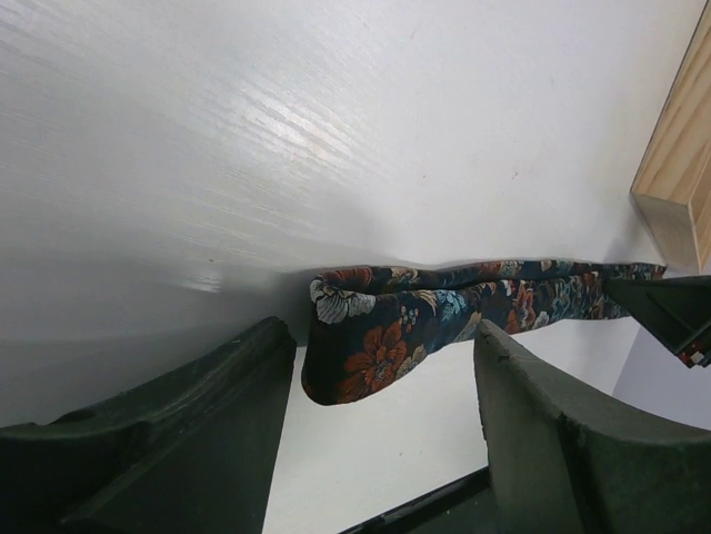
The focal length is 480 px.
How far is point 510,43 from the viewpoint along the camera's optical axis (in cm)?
19.7

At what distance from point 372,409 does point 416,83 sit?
0.448 feet

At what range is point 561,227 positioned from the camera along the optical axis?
31.6 centimetres

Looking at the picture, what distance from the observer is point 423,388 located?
0.245m

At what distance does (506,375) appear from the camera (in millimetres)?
97

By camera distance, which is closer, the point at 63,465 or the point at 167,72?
the point at 63,465

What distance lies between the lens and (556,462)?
2.60 inches

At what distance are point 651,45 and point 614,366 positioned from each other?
0.512 m

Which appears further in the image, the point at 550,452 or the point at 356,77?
the point at 356,77

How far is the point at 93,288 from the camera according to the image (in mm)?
110

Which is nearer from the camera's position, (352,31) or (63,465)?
(63,465)

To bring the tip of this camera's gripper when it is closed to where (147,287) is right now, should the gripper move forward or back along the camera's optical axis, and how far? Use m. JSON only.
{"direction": "back", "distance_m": 0.030}

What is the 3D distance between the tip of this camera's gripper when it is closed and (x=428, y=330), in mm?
33

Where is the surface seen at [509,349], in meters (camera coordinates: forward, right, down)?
(0.110, 0.036, 0.019)

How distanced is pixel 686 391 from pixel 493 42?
0.770 meters

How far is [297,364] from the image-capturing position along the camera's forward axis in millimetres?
168

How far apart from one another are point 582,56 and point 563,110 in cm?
3.0

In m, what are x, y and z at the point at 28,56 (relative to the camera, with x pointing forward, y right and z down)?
(0.089, -0.057, -0.037)

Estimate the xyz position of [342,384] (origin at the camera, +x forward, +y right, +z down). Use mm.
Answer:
(147, -4, 36)

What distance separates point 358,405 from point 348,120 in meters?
0.119

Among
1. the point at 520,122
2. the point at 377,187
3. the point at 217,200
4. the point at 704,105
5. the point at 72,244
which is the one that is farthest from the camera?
the point at 704,105

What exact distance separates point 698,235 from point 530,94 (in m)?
0.462

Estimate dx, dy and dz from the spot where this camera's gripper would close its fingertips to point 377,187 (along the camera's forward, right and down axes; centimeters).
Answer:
(1.8, 0.0, -4.6)

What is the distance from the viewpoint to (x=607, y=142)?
32.9 centimetres

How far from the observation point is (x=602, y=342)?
1.820ft

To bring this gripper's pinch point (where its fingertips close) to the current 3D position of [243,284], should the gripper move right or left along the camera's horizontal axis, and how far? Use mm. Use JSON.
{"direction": "left", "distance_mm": 39}

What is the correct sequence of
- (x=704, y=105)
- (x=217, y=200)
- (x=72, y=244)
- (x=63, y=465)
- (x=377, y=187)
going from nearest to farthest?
(x=63, y=465) < (x=72, y=244) < (x=217, y=200) < (x=377, y=187) < (x=704, y=105)
